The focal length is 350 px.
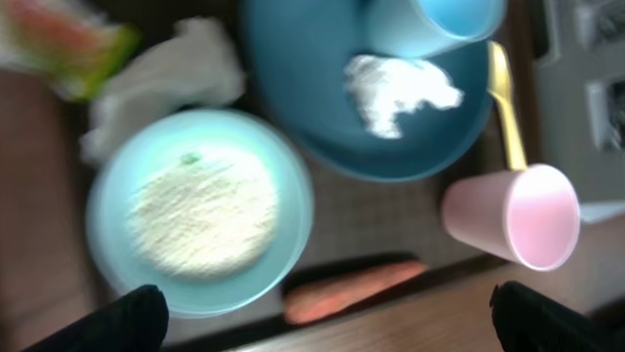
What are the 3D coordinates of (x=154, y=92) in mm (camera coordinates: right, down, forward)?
(-95, -50, 214)

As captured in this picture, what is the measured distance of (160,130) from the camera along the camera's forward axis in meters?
0.206

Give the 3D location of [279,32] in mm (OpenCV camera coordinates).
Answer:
(-25, -108, 266)

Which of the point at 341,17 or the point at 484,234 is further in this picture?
the point at 341,17

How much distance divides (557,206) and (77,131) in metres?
0.347

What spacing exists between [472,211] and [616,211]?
27.0 cm

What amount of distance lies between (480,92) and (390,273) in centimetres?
16.4

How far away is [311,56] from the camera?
280mm

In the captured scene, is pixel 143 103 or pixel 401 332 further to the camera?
pixel 401 332

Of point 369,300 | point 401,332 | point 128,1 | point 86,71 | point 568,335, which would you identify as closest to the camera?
point 568,335

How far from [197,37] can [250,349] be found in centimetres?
21.3

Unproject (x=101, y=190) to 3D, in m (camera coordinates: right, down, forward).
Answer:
(-0.113, 0.008, 0.192)

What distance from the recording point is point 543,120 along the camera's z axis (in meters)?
0.349

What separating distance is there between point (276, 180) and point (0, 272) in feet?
0.571

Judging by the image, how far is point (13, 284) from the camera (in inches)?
8.57

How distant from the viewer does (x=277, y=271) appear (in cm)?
22.2

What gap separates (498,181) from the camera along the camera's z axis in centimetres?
25.7

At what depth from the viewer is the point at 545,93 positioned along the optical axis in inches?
13.51

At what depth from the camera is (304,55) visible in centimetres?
27.7

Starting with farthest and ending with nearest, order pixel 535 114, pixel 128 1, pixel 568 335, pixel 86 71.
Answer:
pixel 535 114 → pixel 128 1 → pixel 86 71 → pixel 568 335

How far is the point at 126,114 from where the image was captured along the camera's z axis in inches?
8.76

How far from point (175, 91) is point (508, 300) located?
203 mm
